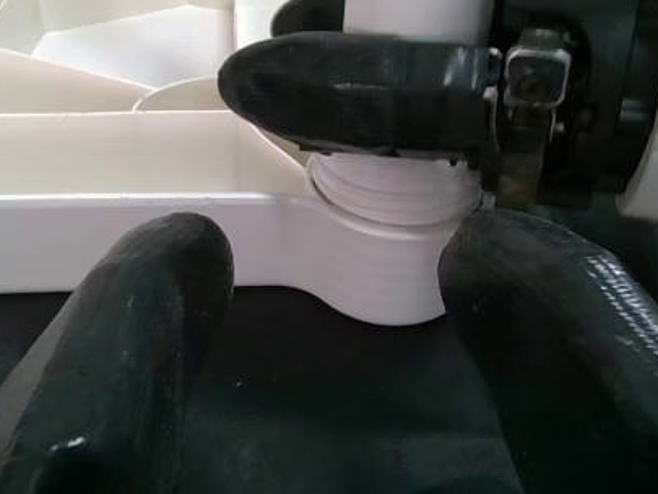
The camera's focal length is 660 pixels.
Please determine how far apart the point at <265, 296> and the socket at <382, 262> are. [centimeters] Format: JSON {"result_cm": 4.4}
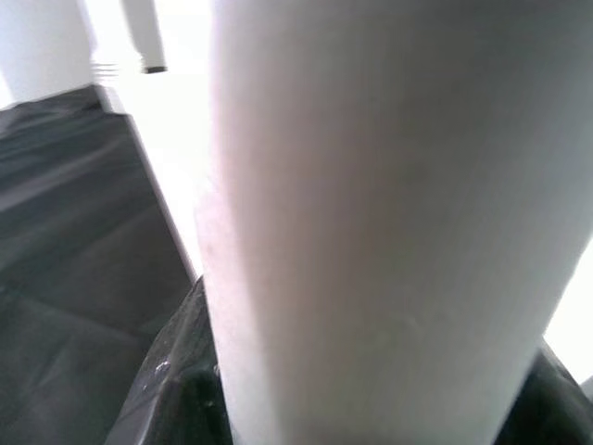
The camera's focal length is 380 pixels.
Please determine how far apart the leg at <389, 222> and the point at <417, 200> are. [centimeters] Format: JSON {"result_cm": 0.4}
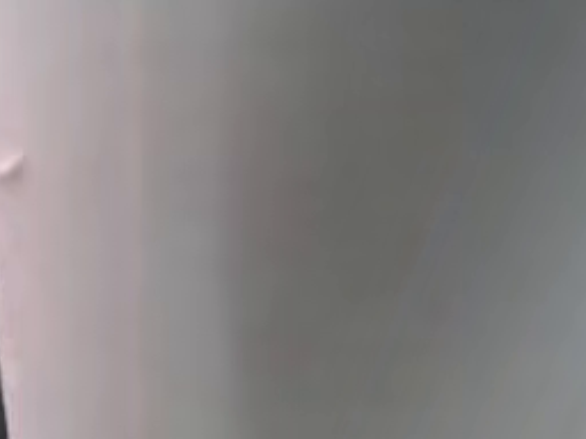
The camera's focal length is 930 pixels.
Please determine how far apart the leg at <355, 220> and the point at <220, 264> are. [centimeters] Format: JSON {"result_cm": 0.8}
